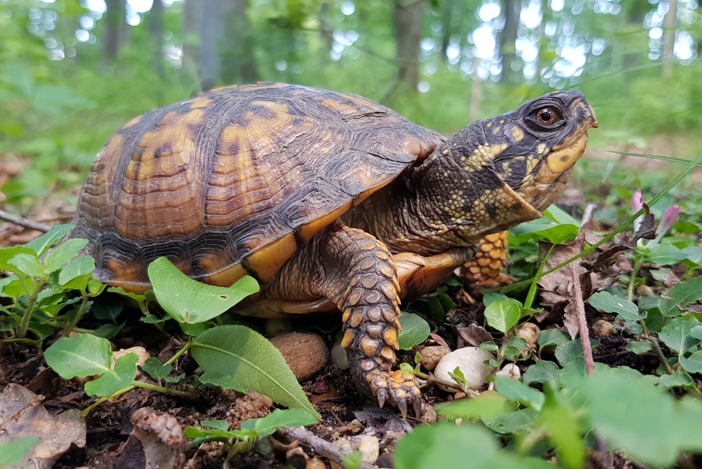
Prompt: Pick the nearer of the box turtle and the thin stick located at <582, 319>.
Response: the thin stick

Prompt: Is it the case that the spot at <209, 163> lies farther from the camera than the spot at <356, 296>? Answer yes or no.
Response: yes

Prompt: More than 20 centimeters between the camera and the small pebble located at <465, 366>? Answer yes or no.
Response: no

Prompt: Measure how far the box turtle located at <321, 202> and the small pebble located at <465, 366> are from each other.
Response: ~7 centimeters

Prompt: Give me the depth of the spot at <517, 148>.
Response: ~20 centimeters

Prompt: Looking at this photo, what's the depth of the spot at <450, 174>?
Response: ~21 centimeters

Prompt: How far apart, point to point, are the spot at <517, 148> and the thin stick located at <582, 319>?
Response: ~8 centimeters

